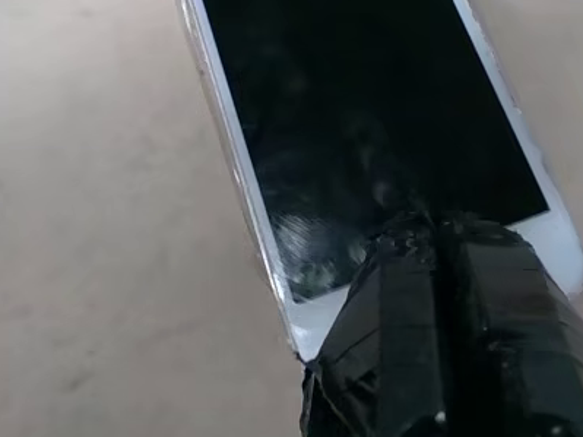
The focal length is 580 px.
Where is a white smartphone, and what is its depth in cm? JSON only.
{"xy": [361, 100], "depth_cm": 12.1}
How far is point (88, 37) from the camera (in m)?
0.133
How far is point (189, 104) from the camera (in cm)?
12.8
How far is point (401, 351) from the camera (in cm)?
6.1
